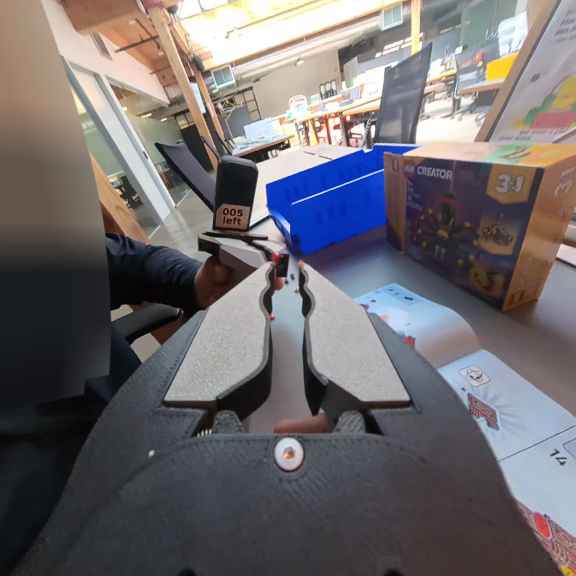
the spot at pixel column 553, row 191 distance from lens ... 0.6 ft
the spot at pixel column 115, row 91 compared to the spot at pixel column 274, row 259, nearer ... The spot at pixel column 274, row 259
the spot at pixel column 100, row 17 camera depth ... 11.5 ft
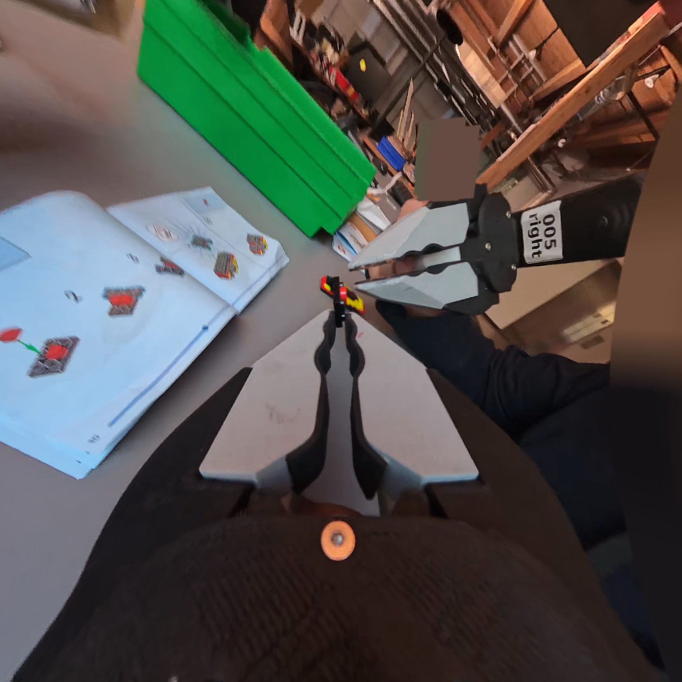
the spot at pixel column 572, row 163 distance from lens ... 16.2 ft
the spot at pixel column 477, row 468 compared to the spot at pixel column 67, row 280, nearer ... The spot at pixel column 477, row 468
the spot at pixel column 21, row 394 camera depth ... 0.4 ft
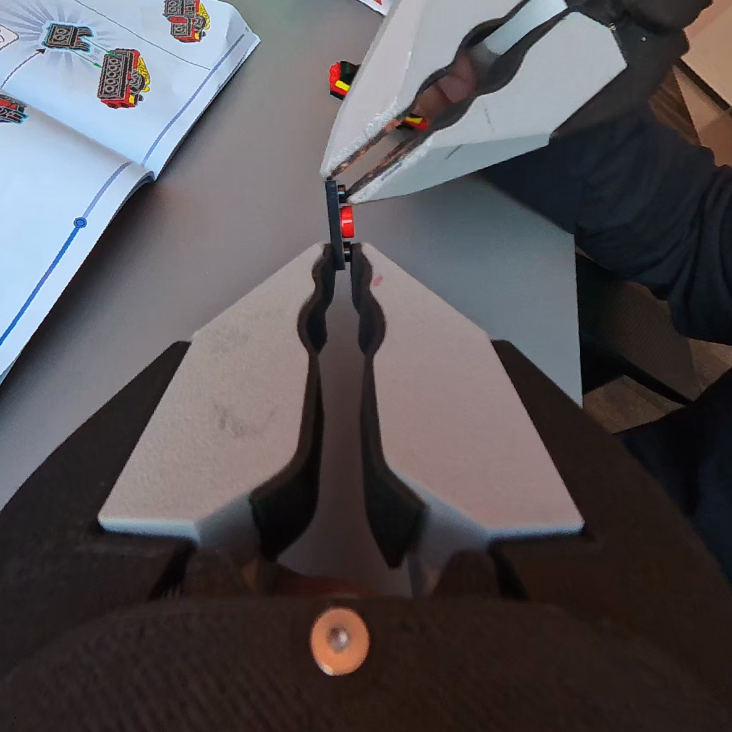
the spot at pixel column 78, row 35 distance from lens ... 0.6 ft
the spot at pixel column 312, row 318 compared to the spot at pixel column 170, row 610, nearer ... The spot at pixel column 170, row 610
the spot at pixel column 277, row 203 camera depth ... 0.7 ft
